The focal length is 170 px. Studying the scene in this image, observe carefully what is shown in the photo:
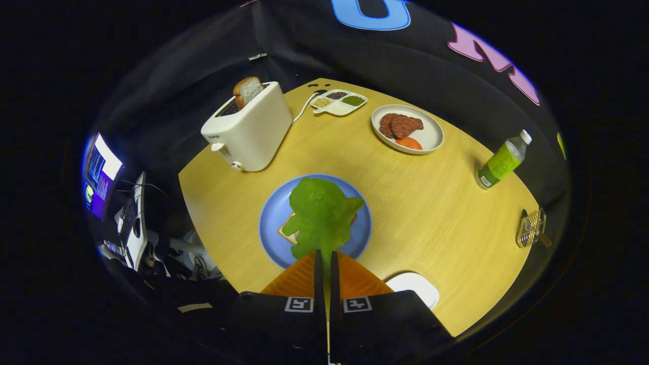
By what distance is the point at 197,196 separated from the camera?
36.7 centimetres

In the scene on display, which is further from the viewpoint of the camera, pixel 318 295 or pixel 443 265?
pixel 443 265

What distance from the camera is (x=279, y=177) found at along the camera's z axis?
36.2 cm

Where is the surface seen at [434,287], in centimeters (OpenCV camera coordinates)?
(19.2, 20.5, 20.3)

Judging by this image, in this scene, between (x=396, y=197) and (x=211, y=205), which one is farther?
(x=211, y=205)

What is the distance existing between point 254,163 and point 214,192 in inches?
6.20

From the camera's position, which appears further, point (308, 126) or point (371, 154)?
point (308, 126)

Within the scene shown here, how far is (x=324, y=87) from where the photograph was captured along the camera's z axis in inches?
22.71

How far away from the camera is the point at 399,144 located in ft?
1.178

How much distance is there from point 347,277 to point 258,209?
281mm

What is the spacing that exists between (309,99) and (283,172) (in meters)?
0.356

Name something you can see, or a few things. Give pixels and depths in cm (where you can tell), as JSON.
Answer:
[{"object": "green lettuce leaf", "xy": [322, 213]}, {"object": "white toaster", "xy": [251, 129], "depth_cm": 28.9}, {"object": "small wire rack", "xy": [531, 228]}, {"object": "white tray", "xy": [413, 286], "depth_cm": 20.4}, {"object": "white plate", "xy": [428, 137], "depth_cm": 36.9}, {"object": "green bottle", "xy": [502, 161]}]

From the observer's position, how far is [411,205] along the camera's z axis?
0.971 feet

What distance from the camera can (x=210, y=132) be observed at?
242 millimetres

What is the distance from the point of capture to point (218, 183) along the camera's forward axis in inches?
14.95

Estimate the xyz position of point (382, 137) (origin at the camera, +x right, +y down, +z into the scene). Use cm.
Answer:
(12.6, -13.9, 36.2)

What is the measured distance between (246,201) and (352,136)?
315mm

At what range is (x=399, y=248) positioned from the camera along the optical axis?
25.9 cm
